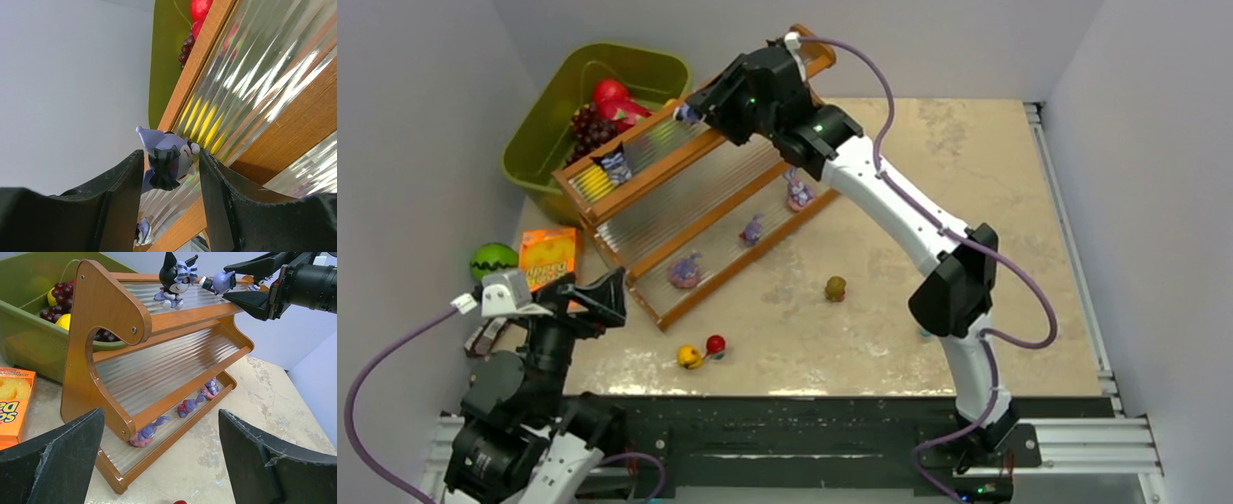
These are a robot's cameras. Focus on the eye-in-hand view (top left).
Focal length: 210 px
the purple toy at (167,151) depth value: 14 centimeters.
